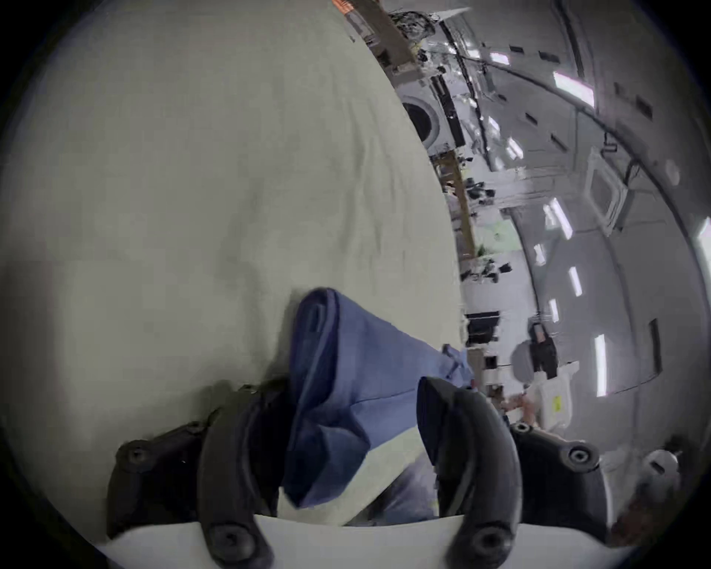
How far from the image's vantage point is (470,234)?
202.8 cm

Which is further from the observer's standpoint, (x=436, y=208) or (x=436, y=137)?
(x=436, y=137)

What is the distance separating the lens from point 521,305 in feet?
18.741

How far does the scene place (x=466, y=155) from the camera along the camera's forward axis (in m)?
5.940

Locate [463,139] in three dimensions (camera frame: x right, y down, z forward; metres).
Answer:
(0.785, -1.056, 1.166)

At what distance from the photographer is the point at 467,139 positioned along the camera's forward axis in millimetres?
6024

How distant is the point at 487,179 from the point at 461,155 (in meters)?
1.242

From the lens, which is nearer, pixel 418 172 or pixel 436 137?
pixel 418 172

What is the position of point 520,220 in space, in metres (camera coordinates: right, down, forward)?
(6.726, -2.608, 6.677)

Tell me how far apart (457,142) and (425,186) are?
108.2 centimetres

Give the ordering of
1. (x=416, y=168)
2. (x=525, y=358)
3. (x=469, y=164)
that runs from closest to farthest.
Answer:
1. (x=416, y=168)
2. (x=525, y=358)
3. (x=469, y=164)

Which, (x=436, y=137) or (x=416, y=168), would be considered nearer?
(x=416, y=168)

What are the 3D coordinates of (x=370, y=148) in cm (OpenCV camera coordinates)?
(2.0, -18.5, 24.9)

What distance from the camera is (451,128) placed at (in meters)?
1.112

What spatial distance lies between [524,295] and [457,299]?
7.126 meters

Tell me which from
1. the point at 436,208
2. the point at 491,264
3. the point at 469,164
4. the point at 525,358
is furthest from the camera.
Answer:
the point at 469,164

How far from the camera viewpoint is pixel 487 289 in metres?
5.074

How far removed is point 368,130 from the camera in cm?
24.9

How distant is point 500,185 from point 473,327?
4572mm

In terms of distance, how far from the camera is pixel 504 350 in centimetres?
577.4

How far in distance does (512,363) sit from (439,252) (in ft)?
12.739

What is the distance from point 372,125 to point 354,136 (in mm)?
95

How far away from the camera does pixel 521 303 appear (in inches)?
225.45
